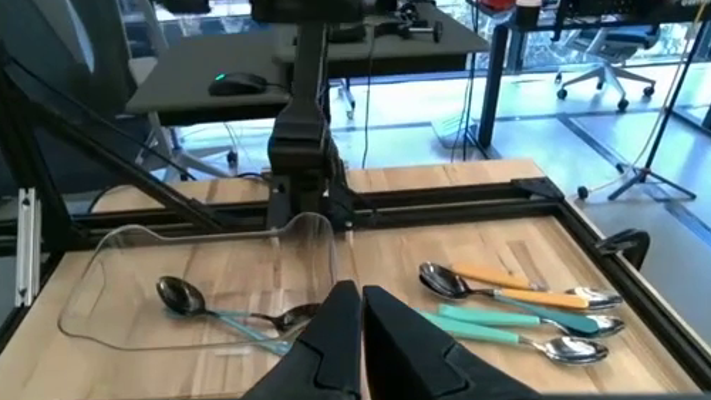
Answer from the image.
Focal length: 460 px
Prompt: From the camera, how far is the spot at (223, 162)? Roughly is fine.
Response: About 2.4m

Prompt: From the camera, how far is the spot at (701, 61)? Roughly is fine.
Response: About 3.7m

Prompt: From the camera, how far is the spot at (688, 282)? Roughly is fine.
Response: About 1.9m

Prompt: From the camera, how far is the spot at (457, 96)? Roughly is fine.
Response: About 3.5m

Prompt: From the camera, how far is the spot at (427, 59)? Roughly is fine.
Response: About 1.0m

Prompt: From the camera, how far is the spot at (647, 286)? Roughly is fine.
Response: About 0.6m

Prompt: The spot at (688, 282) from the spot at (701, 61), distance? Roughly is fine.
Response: About 2.7m

